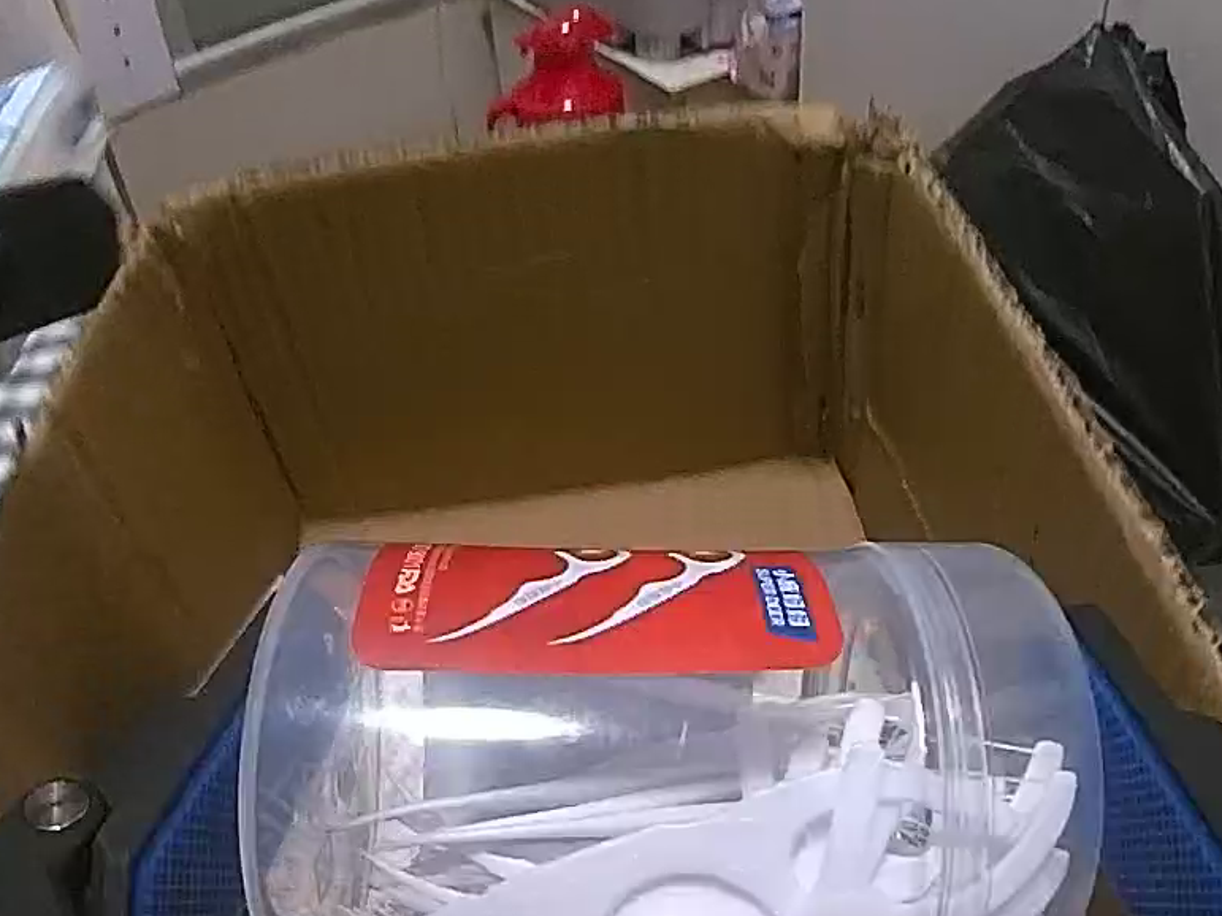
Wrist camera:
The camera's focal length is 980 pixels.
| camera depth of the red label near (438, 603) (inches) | 3.7 |
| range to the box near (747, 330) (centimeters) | 32.2 |
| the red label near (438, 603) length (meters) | 0.049 |
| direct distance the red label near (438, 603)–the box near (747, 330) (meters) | 0.233 |
